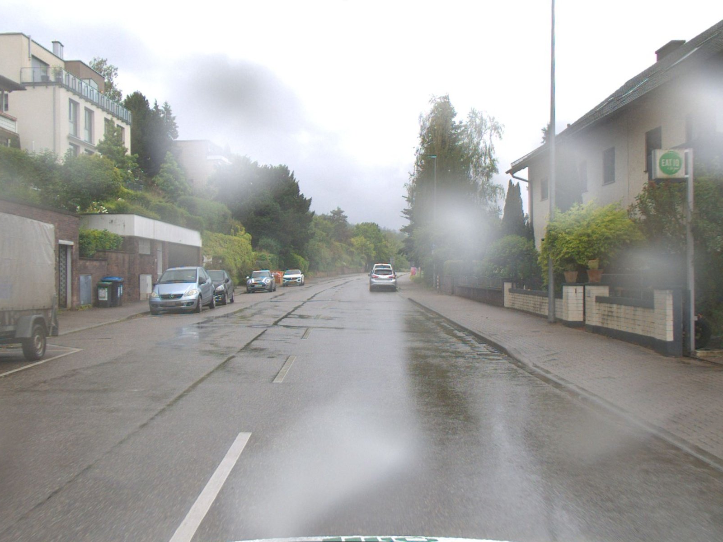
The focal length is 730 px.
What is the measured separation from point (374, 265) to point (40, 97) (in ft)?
87.9

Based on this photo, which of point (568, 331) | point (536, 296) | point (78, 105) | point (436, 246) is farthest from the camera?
point (78, 105)

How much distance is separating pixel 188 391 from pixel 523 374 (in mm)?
4921

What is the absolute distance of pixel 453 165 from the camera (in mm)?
63627

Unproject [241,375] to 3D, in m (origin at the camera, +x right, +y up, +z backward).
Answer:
(-1.69, -1.40, -10.19)

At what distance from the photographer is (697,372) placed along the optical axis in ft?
34.6

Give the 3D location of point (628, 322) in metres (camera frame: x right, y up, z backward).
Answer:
(5.32, -0.97, -14.66)

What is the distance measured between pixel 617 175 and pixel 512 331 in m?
12.9

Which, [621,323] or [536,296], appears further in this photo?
[536,296]

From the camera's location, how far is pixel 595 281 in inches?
652

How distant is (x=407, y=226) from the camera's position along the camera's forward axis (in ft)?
220

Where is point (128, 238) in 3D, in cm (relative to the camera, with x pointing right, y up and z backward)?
(-1045, 138, -3244)

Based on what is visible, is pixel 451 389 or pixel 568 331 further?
pixel 568 331

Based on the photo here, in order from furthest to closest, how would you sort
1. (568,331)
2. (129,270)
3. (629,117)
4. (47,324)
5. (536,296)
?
1. (129,270)
2. (629,117)
3. (536,296)
4. (568,331)
5. (47,324)

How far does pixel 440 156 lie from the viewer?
61.8 m

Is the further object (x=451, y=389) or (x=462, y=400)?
(x=451, y=389)

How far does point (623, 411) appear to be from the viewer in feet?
26.5

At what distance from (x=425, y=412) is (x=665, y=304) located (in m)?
6.72

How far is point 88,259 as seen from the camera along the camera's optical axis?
86.1ft

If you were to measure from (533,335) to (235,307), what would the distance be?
1475 cm

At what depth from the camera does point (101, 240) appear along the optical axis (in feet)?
95.9

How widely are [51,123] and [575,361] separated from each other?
160ft

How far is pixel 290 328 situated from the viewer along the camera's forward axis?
59.7 ft
